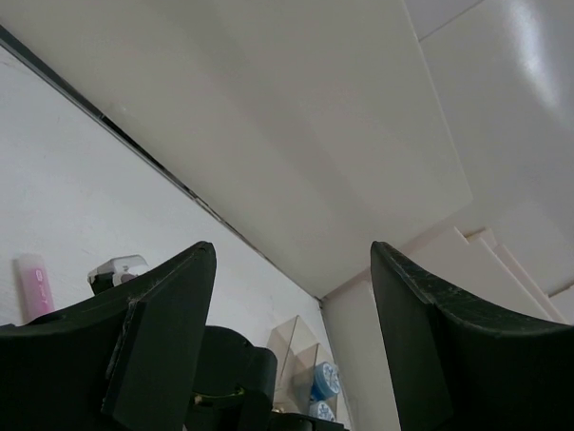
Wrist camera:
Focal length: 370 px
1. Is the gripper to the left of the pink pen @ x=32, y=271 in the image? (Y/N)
N
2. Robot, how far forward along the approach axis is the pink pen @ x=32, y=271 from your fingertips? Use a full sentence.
Along the tool axis, the pink pen @ x=32, y=271 sits beyond the tool tip by 4.4in.
